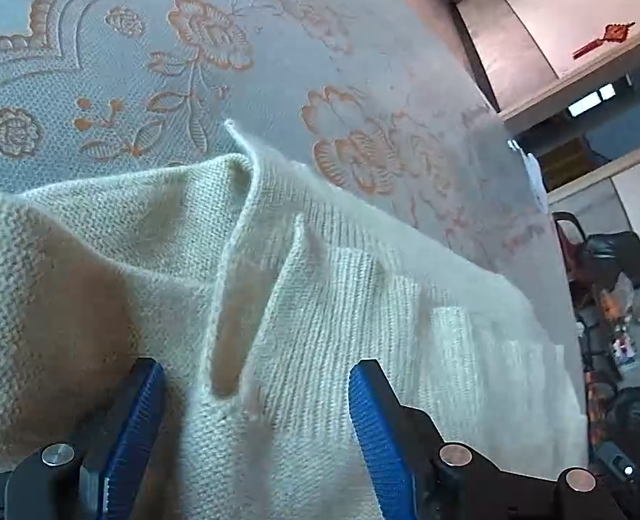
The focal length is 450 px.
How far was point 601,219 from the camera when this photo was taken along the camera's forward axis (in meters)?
3.370

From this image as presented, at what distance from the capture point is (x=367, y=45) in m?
0.374

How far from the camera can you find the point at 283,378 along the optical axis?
0.475ft

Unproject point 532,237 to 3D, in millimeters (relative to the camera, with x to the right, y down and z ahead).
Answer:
(298, -30, 573)

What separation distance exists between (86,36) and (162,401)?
0.149 metres

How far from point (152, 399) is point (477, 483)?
0.079 m

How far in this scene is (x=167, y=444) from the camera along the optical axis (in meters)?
0.115

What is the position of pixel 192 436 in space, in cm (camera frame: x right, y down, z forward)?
(-3.5, 5.1, 11.8)

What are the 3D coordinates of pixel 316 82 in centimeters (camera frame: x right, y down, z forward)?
(0.0, -11.5, 27.5)

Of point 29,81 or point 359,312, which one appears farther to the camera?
point 359,312

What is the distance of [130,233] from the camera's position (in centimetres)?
13.4

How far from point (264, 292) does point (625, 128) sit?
499.6 centimetres

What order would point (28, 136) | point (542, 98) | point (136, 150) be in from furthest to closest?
point (542, 98) → point (136, 150) → point (28, 136)

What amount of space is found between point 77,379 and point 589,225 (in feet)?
13.637

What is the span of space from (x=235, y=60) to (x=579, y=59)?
17.830 ft

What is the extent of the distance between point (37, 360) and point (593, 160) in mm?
4863

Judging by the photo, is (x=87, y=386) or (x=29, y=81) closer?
(x=87, y=386)

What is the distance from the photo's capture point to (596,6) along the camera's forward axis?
4.041 metres

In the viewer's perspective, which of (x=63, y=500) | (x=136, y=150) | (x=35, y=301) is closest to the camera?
(x=63, y=500)

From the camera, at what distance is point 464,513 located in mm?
69

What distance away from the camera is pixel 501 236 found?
1.473 feet

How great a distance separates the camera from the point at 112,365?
0.111m

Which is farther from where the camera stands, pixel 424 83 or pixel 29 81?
pixel 424 83
